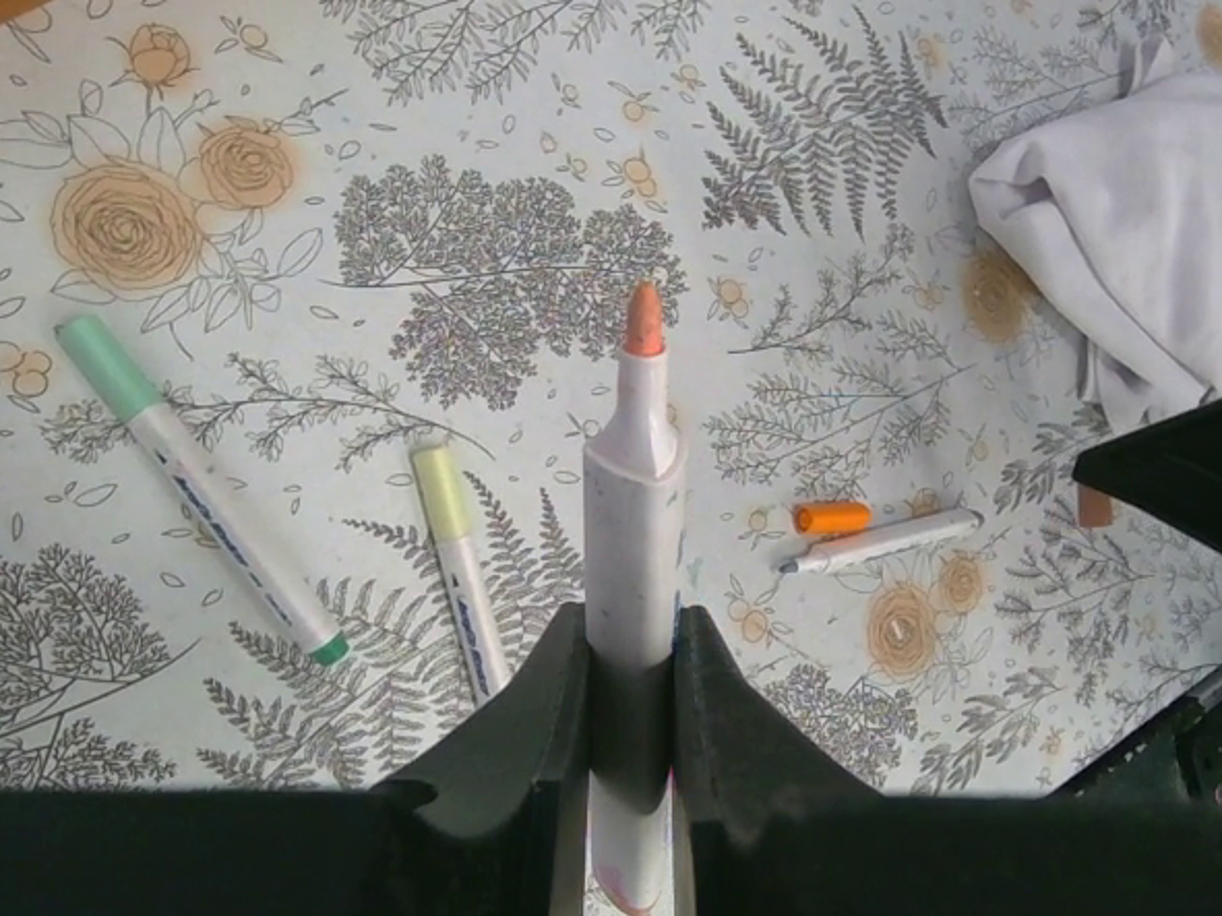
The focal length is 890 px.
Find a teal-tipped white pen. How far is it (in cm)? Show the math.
Location: (118, 381)
Opposite edges: (72, 322), (340, 661)
Apparent size = √((340 - 72)² + (661 - 322)²) = 432 px
Physical size ≈ 12.4 cm
Distance from the camera = focal length · physical size / apparent size = 890 · 12.4 / 432 = 25.5 cm
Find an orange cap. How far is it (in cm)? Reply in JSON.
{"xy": [823, 517], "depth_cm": 36.4}
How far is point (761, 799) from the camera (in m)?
0.071
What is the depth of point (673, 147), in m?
0.355
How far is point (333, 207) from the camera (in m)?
0.293
